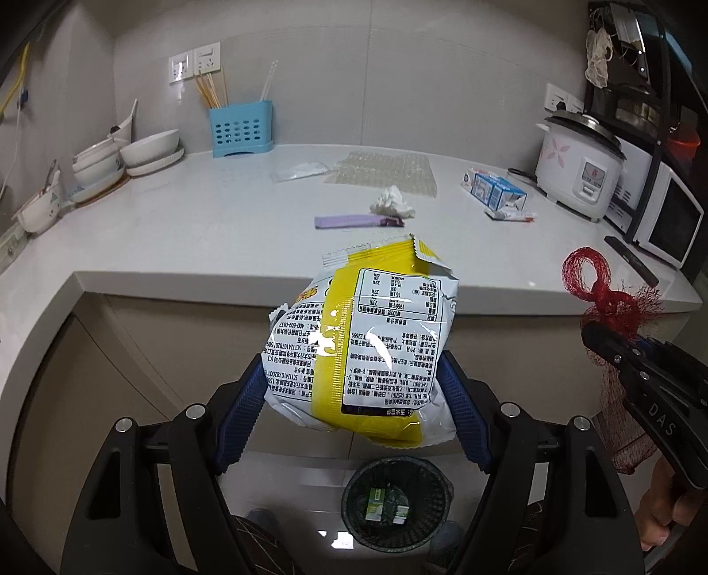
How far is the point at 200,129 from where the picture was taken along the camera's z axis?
57.7 cm

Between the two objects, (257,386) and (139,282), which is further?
(139,282)

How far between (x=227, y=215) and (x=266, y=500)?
2.918 feet

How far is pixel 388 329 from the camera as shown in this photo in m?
0.10

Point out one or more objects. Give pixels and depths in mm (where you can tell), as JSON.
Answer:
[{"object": "bin", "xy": [394, 501], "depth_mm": 672}, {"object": "snack bag", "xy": [361, 349], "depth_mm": 99}, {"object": "red net", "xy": [612, 310]}]

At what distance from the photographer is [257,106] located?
1.635 feet

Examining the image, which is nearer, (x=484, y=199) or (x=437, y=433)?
(x=437, y=433)

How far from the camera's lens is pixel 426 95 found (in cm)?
54.0

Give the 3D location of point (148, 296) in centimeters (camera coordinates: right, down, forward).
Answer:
(-23.2, 0.6, 24.9)

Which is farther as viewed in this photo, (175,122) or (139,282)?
(175,122)

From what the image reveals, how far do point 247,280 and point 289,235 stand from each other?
7.6 centimetres

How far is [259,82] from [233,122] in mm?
136

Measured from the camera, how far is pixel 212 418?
0.219 ft

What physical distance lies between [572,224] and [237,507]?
123.8 cm

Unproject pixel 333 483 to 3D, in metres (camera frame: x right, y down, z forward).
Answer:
(-0.061, 0.649, 0.753)

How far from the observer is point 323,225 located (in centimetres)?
29.7

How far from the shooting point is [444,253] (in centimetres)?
27.5

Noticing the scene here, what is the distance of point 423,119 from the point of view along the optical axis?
585mm
